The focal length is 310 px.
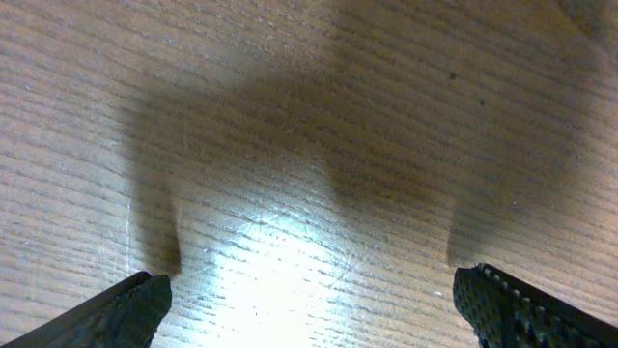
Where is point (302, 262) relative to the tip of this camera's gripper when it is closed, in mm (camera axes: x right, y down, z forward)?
(-2, -5, 7)

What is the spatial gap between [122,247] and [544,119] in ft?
0.444

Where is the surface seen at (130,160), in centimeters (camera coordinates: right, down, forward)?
(-5.2, -0.4, 9.0)

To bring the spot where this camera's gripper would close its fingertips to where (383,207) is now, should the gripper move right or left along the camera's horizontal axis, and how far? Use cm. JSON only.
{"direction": "right", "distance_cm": 2.4}

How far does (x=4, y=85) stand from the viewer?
0.083 metres

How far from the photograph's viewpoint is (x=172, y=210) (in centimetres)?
9.5

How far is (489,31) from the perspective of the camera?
85mm

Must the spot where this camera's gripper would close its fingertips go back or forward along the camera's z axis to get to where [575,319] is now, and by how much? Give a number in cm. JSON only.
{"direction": "back", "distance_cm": 3.1}

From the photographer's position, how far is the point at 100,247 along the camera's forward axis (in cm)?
9.8

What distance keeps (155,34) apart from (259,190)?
5.0 cm

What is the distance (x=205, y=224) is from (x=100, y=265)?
0.037m

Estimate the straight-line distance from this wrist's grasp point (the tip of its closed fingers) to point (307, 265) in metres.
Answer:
0.009

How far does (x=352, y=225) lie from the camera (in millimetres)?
100

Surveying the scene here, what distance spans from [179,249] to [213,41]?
0.208 ft

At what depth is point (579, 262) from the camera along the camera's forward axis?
108 mm

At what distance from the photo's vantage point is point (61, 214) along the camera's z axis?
0.094 meters

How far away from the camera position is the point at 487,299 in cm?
8.1

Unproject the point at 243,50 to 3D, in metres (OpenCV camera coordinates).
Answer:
(-0.018, -0.033, 0.083)

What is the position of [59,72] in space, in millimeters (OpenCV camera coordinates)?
(-67, -27, 82)

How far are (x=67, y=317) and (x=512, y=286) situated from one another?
10.2 cm

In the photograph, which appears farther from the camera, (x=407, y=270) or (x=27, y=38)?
(x=407, y=270)

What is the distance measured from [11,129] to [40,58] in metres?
0.022

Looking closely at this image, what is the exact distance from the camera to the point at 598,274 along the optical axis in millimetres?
110

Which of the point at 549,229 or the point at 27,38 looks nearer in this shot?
the point at 27,38
